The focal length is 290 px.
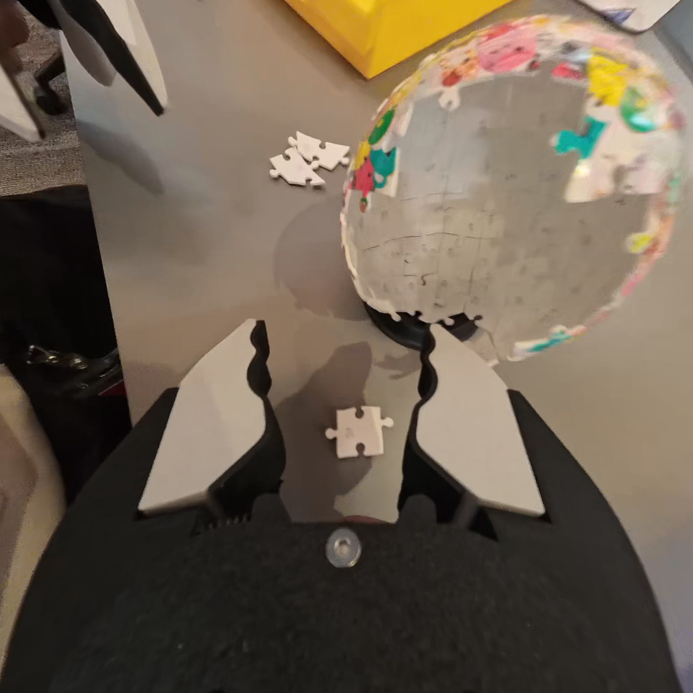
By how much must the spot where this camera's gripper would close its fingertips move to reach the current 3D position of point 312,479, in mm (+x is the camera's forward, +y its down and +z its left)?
(20, 85, 19)

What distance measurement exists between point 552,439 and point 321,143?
0.246 meters

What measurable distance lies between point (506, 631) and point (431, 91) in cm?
12.5

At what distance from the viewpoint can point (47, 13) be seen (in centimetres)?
13.5

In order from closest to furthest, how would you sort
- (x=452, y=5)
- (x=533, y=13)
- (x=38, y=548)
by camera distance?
(x=38, y=548) → (x=452, y=5) → (x=533, y=13)

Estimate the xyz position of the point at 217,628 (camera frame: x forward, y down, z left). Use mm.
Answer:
(41, 39, 18)

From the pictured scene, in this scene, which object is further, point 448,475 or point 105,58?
point 105,58

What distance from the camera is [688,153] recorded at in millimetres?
281

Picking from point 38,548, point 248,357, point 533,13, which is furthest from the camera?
point 533,13

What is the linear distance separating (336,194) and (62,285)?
0.679 ft

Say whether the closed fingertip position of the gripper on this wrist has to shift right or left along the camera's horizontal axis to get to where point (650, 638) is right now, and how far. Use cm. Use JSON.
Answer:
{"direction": "right", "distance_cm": 4.6}

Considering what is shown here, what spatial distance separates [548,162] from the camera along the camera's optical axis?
0.269ft

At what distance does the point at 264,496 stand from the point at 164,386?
0.137m

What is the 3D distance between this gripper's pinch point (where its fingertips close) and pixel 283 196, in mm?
125

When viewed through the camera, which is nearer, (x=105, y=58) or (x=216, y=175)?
(x=105, y=58)

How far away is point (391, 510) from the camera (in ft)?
0.539

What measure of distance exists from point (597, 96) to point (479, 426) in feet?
0.292

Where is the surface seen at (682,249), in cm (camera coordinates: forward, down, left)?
(24.7, -8.2, -28.6)

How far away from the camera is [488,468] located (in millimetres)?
66

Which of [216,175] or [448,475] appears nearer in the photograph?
[448,475]

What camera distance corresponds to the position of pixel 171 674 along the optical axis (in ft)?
0.121

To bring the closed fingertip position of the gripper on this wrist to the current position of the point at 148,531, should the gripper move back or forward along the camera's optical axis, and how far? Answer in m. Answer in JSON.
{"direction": "back", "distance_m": 0.089}

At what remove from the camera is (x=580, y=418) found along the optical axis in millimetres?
194

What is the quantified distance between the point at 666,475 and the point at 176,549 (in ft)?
0.928

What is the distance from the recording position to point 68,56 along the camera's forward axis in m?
0.213

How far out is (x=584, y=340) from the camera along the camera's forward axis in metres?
0.211

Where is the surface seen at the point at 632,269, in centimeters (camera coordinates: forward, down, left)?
(8.9, -2.4, -8.7)
